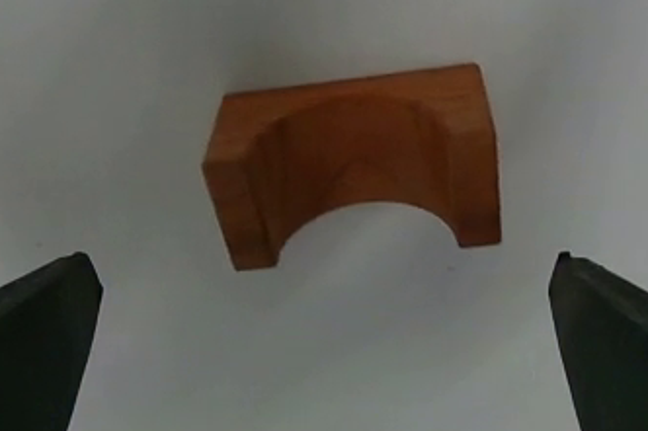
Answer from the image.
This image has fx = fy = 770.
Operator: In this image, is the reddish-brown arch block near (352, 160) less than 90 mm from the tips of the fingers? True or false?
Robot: true
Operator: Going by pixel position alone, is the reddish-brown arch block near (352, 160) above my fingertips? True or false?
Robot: true
